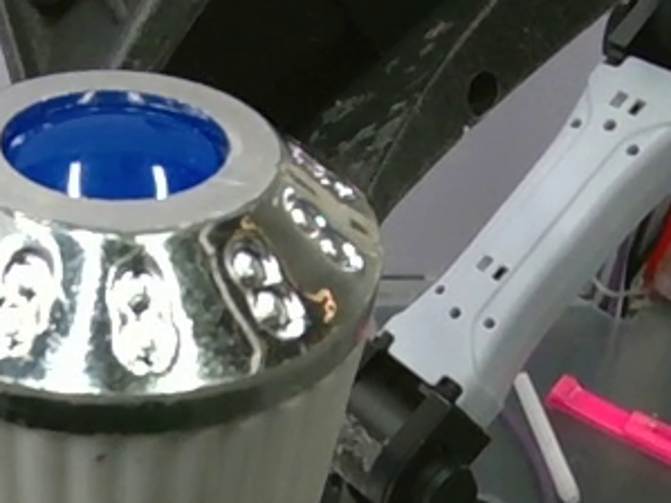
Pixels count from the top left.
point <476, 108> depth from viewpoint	20.7 centimeters.
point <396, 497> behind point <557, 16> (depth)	28.3 centimeters.
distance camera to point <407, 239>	86.9 centimeters.
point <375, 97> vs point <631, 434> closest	Point <375, 97>.
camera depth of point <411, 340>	52.4 centimeters.
